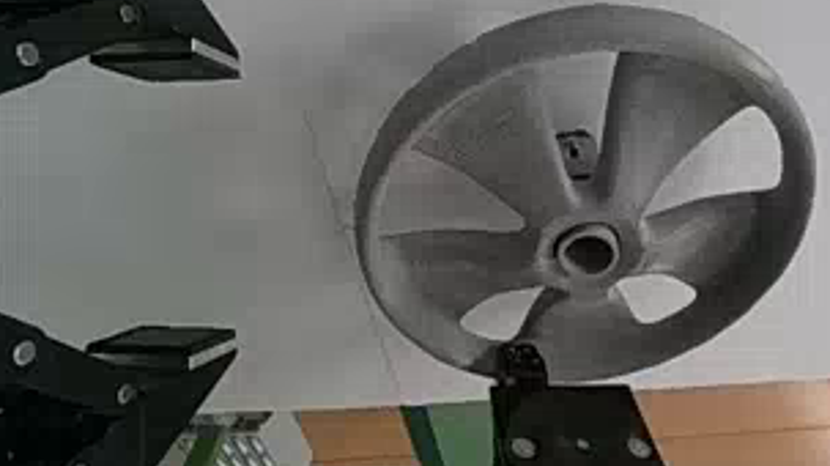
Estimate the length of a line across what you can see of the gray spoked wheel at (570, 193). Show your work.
Real size ~ 25.6 cm
Endpoints: (360, 193), (812, 193)
Size in pixels = 812 - 360 = 452 px
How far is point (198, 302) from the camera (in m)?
0.563
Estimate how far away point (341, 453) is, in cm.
161.1
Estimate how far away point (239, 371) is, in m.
0.620
